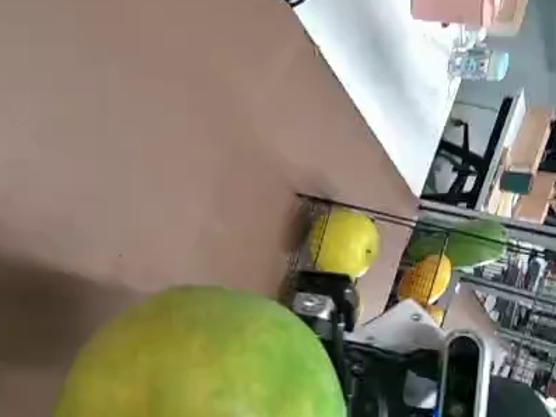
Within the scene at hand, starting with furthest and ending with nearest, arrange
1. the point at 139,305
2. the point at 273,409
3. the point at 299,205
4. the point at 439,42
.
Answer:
the point at 439,42, the point at 299,205, the point at 139,305, the point at 273,409

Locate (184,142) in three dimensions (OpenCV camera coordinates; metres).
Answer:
(-0.107, -0.075, 0.620)

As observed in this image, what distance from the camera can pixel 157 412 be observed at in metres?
0.113

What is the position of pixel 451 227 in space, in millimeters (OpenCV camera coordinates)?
(255, 30, 826)

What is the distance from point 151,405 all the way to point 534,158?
225.6cm

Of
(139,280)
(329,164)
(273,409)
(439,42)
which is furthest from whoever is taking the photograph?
(439,42)

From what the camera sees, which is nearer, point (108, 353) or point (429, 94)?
point (108, 353)

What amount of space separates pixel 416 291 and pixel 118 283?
45.6 centimetres

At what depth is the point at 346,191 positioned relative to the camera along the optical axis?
1.011 meters

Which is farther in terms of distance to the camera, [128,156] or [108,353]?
[128,156]

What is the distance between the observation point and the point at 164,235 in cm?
62.0

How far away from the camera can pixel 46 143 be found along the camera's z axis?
1.539ft

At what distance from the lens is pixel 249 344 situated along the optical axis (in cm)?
12.7

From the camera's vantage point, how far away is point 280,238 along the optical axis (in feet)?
2.778

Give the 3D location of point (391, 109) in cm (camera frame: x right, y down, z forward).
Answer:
(21.9, -19.1, 110.4)

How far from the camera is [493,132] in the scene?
6.880 ft

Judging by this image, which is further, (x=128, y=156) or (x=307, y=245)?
(x=307, y=245)

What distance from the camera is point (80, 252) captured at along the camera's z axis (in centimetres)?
52.1

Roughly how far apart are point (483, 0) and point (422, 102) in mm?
260

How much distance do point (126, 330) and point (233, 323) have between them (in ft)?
0.087

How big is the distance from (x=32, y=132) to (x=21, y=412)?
26.8 centimetres

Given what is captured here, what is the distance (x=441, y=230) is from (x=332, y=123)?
243mm

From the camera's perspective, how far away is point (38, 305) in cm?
48.9
